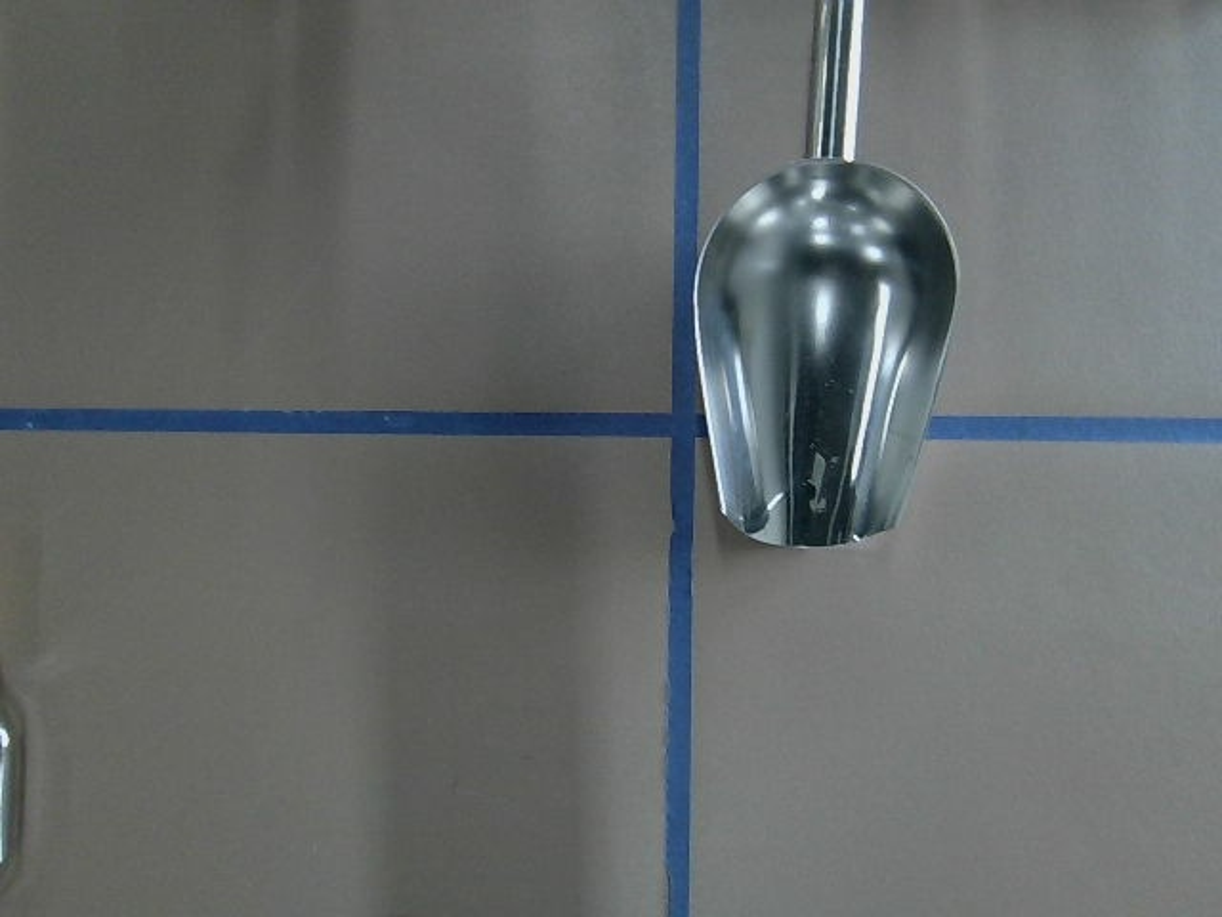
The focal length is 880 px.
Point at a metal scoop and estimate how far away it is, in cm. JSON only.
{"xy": [825, 276], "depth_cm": 33.1}
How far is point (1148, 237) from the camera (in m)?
0.362
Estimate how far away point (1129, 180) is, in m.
0.364
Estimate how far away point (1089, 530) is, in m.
0.357
